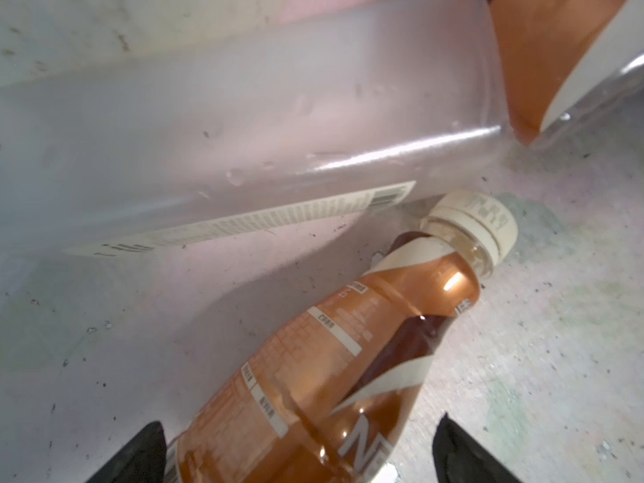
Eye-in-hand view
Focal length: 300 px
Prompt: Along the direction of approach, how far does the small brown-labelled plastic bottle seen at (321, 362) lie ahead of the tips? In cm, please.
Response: 0.6 cm.

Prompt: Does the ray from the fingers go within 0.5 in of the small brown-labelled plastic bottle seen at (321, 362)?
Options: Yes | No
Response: No

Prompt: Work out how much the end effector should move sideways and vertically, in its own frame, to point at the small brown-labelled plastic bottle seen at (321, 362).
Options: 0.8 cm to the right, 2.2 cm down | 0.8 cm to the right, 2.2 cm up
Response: 0.8 cm to the right, 2.2 cm up

